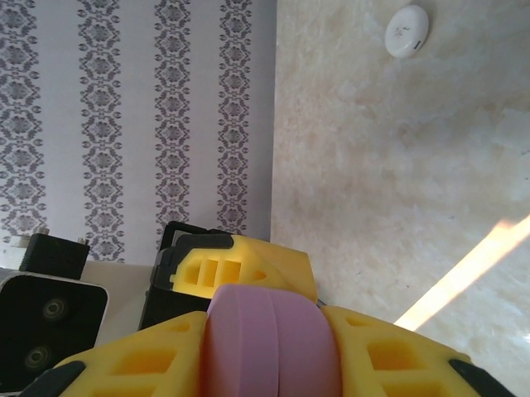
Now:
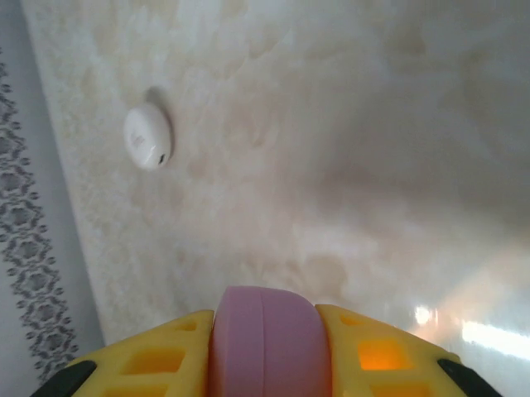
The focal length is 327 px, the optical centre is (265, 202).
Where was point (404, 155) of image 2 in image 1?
out of view
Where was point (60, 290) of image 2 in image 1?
[245, 201]
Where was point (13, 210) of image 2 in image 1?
[231, 130]
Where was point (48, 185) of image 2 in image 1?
[256, 117]
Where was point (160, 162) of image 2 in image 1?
[414, 48]
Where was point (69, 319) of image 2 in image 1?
[245, 225]
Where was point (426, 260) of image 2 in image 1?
out of view
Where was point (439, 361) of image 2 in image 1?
on the gripper
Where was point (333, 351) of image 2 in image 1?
on the gripper
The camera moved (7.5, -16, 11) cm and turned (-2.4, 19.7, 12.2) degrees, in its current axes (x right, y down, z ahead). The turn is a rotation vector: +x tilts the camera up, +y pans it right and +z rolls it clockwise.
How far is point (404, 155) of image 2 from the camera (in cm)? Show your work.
Match in image 1: out of view, so can't triangulate
Depth ≈ 11.9 cm
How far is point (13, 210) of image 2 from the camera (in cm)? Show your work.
Match in image 1: (231, 130)
Lens distortion: small
Without the rotation = (231, 130) rotated by (2.4, -19.7, -12.2) degrees = (89, 129)
Disparity in y = 129 - 210 = -81 px
Pixels from centre = 129 - 202 = -73 px
Depth = (focal length * move down - pixels from centre * move ahead) / disparity = (327 * (-16) - (-73) * 11) / (-81) = (-5232 - (-803)) / (-81) = -4429 / (-81) = 54.7 cm
